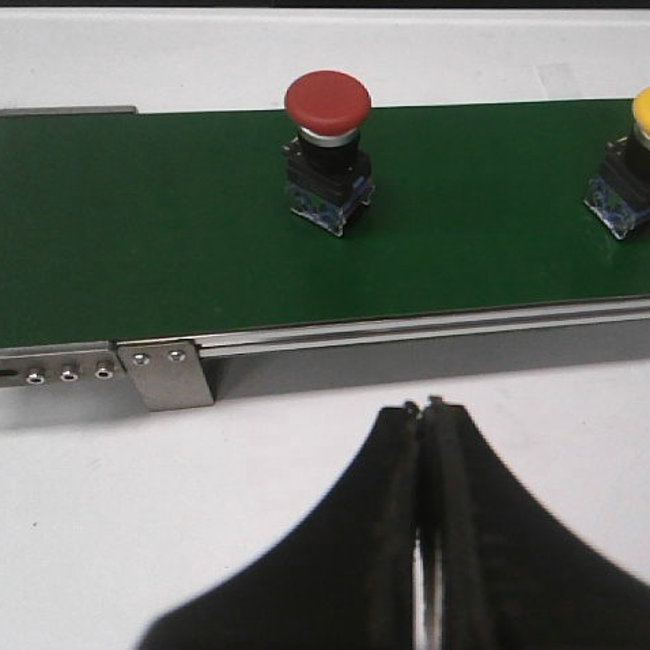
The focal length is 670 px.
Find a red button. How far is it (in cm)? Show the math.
Pixel: (328, 102)
Edge pixels: (286, 103), (370, 103)
Size in the image = 370 - 286 = 84 px
True size ≈ 3.6 cm
Depth = focal length * true size / size in the image = 670 * 3.6 / 84 = 28.7 cm
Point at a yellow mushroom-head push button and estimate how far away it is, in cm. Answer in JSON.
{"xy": [639, 180], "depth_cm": 33.4}
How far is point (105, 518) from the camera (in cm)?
32.5
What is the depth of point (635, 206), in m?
0.339
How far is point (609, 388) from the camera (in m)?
0.390
